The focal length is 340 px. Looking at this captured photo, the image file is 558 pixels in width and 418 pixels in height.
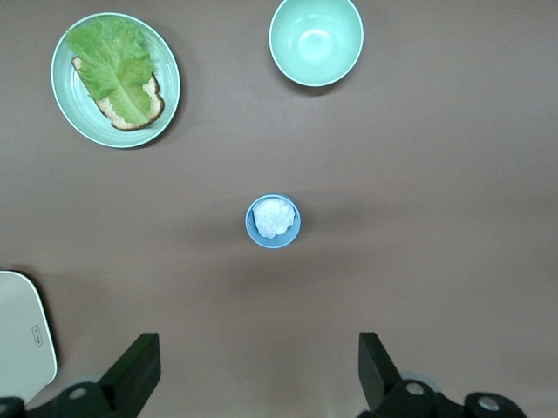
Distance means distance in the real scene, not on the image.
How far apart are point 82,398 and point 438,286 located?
2.036 feet

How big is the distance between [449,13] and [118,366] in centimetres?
62.9

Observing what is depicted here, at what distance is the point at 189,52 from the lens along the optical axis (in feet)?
1.75

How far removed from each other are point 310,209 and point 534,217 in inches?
15.41

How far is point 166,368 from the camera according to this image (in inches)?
25.46

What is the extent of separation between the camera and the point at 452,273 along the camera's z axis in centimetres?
60.5

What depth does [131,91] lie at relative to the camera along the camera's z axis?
517 mm

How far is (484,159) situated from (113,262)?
2.194 feet

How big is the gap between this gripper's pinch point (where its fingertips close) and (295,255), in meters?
0.44

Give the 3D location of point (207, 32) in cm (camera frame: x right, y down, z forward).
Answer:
(-11.7, -28.4, 52.8)

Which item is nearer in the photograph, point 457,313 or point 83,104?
point 83,104

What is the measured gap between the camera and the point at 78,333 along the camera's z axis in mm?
632

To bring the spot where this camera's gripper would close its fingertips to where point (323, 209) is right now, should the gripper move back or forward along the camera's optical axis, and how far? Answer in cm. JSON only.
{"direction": "forward", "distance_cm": 42.0}

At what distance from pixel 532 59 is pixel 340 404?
695 mm

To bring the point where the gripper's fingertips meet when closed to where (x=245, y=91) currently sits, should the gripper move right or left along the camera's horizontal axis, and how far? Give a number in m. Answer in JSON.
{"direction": "left", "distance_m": 0.048}

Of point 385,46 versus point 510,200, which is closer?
point 385,46

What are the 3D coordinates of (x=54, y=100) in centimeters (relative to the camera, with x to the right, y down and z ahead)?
(-37.3, -18.4, 54.9)

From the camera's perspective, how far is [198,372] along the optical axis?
0.65 meters

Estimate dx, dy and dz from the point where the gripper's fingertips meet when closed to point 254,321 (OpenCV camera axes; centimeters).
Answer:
(-4.1, 14.0, 46.2)

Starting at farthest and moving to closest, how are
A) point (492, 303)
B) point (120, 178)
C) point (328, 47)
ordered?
point (492, 303) > point (120, 178) > point (328, 47)

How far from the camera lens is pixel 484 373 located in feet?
2.12

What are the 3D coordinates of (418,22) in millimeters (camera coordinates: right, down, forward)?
(214, -298, 523)

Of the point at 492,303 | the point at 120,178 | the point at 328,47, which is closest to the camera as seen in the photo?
the point at 328,47

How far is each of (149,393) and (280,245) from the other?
380 millimetres

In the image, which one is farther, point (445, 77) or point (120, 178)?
point (120, 178)

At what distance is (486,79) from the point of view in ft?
1.77

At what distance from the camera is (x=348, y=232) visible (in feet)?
1.94
